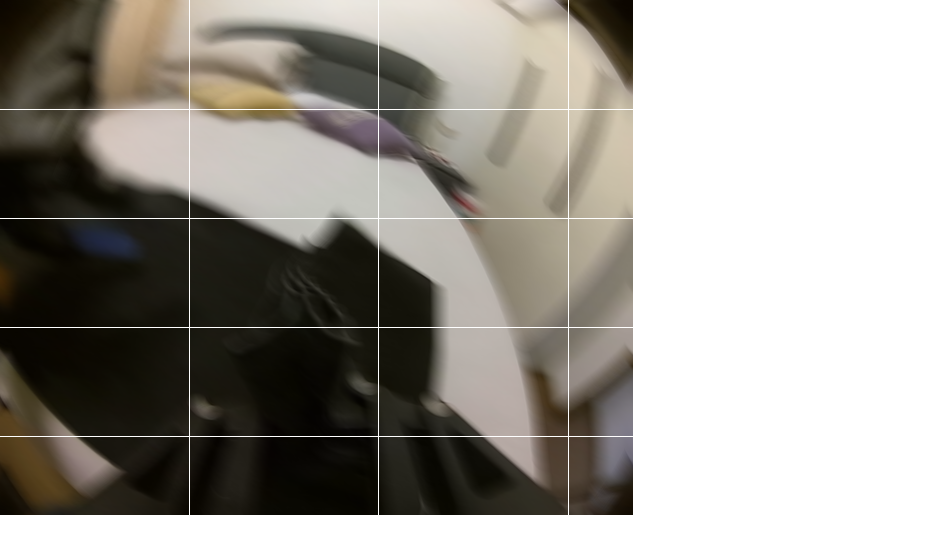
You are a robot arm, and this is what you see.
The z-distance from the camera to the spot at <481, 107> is 1.215 m.
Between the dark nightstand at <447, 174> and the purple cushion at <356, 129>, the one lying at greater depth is the dark nightstand.
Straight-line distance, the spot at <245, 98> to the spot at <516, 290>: 1.439 m.
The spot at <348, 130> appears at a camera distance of 0.699 m.
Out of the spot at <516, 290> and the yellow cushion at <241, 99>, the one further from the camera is the spot at <516, 290>.
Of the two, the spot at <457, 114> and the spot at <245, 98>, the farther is the spot at <457, 114>.
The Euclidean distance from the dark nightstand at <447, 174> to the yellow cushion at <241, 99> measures 1.331 m.
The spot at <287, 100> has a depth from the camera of 0.790 m.
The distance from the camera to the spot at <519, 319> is 0.820 m.
